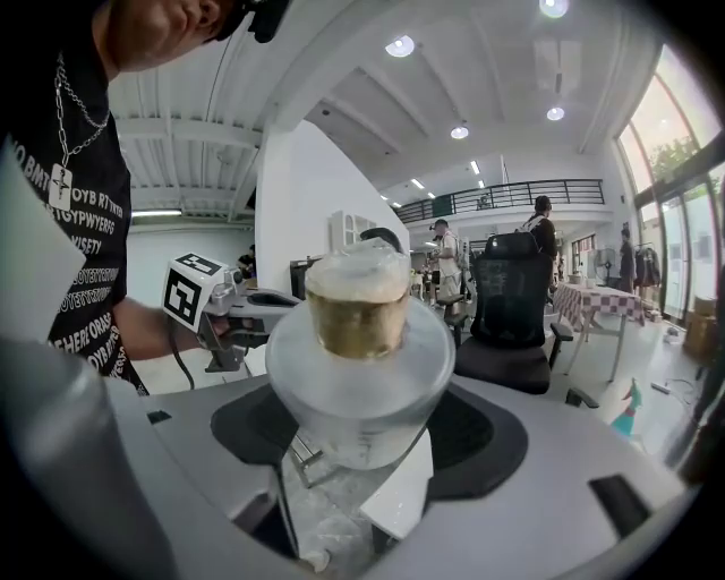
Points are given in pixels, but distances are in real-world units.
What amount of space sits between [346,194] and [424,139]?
5102 mm

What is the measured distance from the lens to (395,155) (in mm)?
5842

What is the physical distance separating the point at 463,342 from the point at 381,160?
25.104 feet

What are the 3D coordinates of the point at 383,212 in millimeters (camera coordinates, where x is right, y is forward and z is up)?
(437, 3824, 1779)

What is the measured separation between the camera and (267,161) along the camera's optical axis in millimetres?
1162

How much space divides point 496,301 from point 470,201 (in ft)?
19.23

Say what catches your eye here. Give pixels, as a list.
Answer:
- bottle (358, 354)

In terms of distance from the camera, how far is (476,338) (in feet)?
3.35

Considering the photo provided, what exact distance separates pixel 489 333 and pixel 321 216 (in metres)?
2.71

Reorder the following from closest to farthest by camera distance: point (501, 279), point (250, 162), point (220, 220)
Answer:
point (501, 279), point (250, 162), point (220, 220)

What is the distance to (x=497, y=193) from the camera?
446.1 cm

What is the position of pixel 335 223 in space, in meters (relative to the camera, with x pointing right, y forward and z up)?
(-0.482, 2.720, 1.066)

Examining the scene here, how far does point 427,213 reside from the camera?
6.09 meters

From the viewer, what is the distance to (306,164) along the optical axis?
2.31m

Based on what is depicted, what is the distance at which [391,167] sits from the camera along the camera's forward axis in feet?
20.23

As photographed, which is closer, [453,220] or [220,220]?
[220,220]

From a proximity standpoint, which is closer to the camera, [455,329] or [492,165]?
[455,329]

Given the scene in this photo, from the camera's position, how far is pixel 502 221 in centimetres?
436.6
